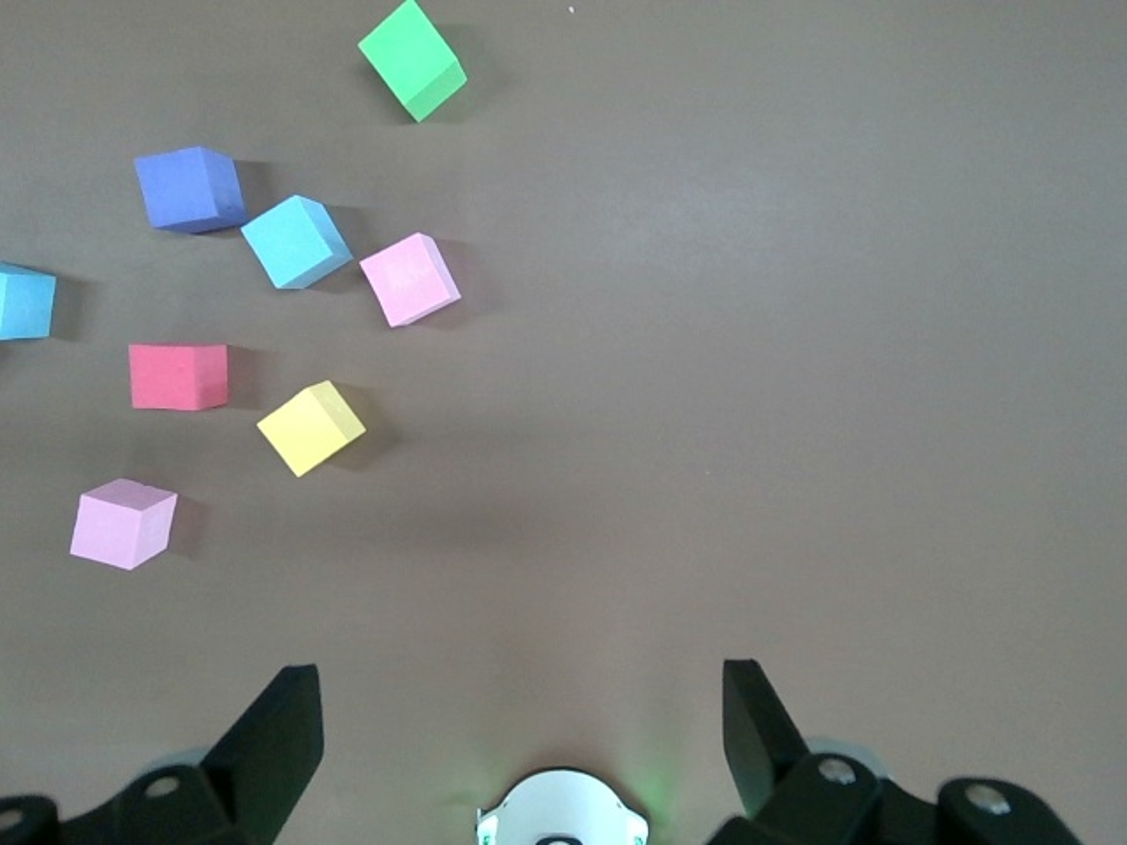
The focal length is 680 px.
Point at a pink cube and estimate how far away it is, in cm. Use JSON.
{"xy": [173, 377], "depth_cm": 62.0}
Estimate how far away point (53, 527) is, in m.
0.712
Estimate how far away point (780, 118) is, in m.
0.629
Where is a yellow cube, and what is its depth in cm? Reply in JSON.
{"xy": [314, 423], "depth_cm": 62.5}
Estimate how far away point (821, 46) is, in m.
0.616
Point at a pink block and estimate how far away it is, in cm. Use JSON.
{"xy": [409, 277], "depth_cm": 60.1}
